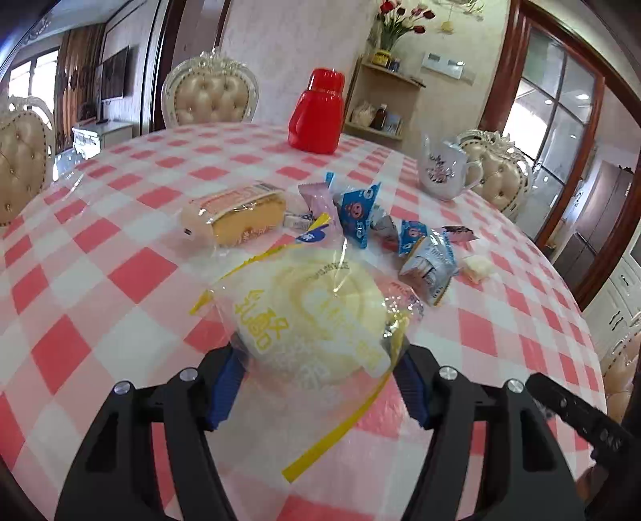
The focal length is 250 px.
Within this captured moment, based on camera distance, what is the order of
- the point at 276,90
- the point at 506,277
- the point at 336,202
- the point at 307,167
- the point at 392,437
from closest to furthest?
the point at 392,437 → the point at 336,202 → the point at 506,277 → the point at 307,167 → the point at 276,90

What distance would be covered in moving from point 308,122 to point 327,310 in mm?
582

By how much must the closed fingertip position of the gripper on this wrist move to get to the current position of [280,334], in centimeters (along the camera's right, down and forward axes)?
(-1.3, -1.1, -5.0)

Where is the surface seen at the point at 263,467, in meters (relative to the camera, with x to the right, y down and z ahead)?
(-0.032, 0.115, 0.102)

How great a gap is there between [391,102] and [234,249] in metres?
1.391

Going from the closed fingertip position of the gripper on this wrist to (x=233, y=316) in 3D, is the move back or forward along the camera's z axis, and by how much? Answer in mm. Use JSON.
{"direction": "back", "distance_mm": 38}

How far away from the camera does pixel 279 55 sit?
40.49 inches

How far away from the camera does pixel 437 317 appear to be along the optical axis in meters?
0.231

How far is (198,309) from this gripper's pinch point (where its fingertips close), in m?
0.103

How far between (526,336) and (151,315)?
42.2 centimetres

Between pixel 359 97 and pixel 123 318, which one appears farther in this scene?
pixel 359 97

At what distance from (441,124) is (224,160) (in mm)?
1324

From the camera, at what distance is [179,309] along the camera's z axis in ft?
0.555

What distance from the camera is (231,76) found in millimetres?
955

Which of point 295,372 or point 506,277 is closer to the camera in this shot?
point 295,372

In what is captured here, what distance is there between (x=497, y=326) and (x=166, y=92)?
53.92 inches

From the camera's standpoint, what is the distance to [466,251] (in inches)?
14.71

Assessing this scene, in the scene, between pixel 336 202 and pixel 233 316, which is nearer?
pixel 233 316

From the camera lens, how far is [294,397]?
0.256 feet

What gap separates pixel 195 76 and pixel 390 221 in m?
1.225

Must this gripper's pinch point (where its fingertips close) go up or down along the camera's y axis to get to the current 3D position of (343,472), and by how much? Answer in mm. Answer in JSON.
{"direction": "down", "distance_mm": 90}

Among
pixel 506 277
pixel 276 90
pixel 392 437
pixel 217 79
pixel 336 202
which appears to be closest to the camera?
pixel 392 437

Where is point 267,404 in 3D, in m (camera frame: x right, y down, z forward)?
(-0.032, 0.088, 0.135)

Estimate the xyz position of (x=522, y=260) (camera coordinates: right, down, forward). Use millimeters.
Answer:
(470, -7, 431)

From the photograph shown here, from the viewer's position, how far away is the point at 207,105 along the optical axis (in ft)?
3.081

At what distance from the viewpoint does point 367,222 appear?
0.282 metres

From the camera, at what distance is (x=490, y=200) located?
1.073 metres
